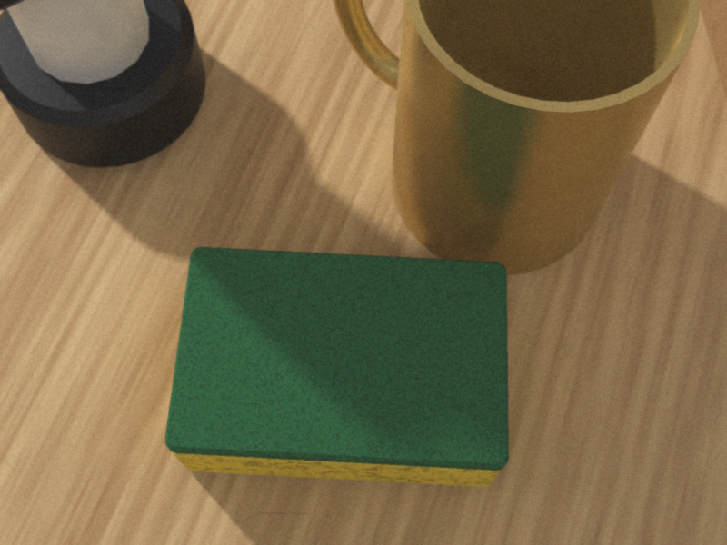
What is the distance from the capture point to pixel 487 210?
274mm

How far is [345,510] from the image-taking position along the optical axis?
28.5 centimetres

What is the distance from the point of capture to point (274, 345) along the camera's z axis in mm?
270

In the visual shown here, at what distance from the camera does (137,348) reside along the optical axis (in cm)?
30.5

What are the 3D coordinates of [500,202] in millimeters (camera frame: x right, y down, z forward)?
(41, -21, 268)

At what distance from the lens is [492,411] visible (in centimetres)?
26.3

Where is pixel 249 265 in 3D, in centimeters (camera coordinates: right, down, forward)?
(-3.5, -0.2, 28.0)

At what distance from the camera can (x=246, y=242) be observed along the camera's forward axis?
32.1 centimetres

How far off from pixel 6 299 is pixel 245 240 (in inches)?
3.33

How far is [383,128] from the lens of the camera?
34.0 centimetres

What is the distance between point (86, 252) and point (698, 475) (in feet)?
0.723

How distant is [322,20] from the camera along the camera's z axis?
0.360m

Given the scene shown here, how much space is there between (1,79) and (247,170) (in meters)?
0.089

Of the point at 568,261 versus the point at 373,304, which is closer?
the point at 373,304

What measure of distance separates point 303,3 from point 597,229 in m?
0.148

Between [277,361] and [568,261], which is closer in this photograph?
[277,361]

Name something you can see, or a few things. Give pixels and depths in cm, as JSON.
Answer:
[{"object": "sponge", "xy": [342, 367], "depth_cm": 26.8}]
